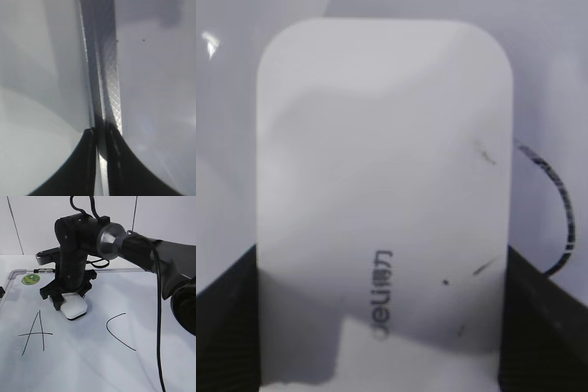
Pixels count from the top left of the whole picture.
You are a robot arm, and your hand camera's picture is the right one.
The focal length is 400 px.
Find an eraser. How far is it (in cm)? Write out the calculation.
Pixel: (382, 204)
Opposite edges: (256, 204), (509, 204)
Size in the image = 509 − 256 = 253 px
True size ≈ 6.1 cm
Depth = focal length × true size / size in the image = 400 × 6.1 / 253 = 9.6 cm
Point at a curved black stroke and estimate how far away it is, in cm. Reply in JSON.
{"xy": [570, 216], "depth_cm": 14.1}
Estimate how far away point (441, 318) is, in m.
0.098
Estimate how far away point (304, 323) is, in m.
0.098
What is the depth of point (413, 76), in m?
0.095
